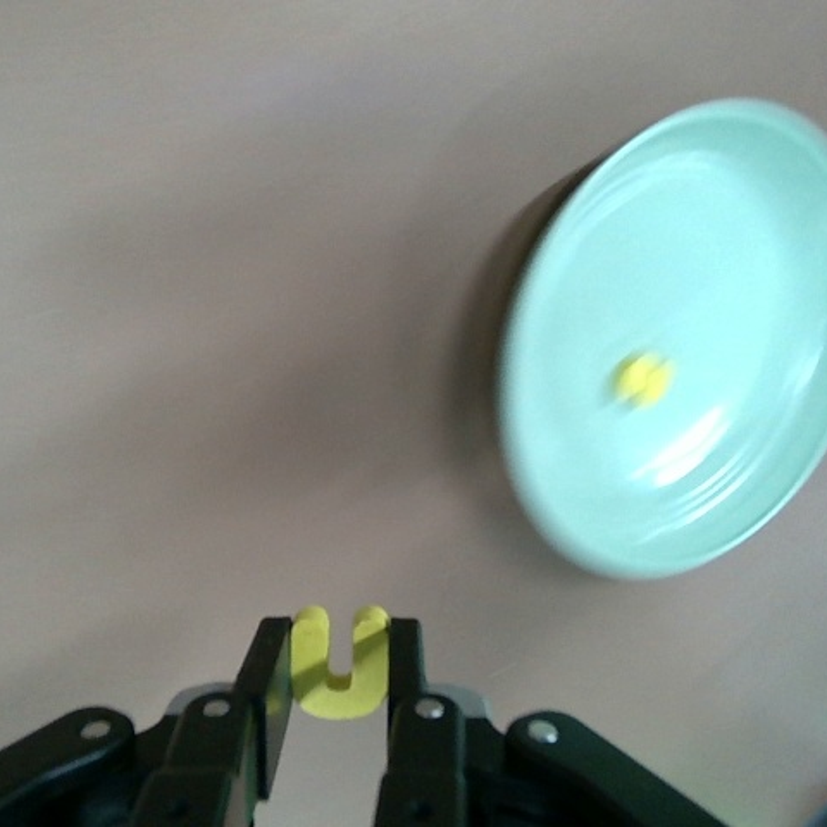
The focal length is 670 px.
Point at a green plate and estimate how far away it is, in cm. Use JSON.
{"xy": [690, 319], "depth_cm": 29.8}
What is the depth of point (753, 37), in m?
0.279
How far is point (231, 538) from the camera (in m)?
0.250
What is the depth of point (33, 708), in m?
0.238
